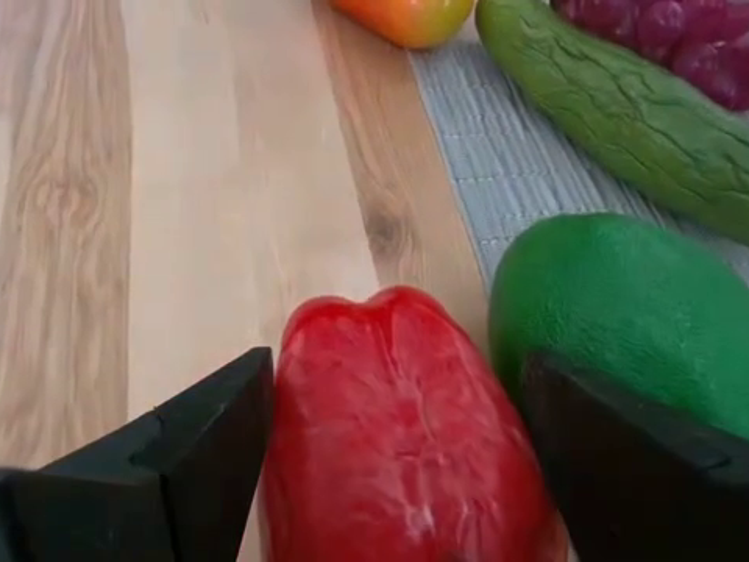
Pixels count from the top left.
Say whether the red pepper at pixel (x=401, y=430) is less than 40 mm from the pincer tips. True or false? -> true
